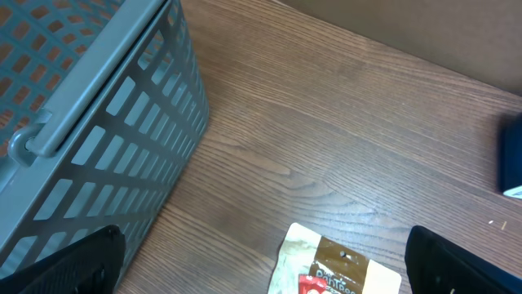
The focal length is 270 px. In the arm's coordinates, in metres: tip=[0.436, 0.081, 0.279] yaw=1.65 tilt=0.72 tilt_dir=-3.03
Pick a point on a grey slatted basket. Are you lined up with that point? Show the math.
Grey slatted basket: pixel (100, 147)
Where the gripper would land if lowered vertically: (265, 226)
Offset right in the image: about -0.107 m
Offset up in the image: about 0.053 m
Image right, in the arm's axes = (cos(yaw), sin(yaw)) = (cos(1.65), sin(1.65)) = (-0.079, 0.997)
Image up, in the arm's axes = (-sin(yaw), cos(yaw)) = (-0.997, -0.079)
Move = offset right * image right + offset up * image up = -0.107 * (-0.079, 0.997) + 0.053 * (-0.997, -0.079) = (-0.044, -0.111) m
New position = tip + move = (0.436, 0.081) + (-0.044, -0.111) = (0.392, -0.030) m
Length of the move = sqrt((-0.044)^2 + (-0.111)^2) = 0.119 m
Lined up (within 0.02 m)? 0.119 >= 0.02, so no
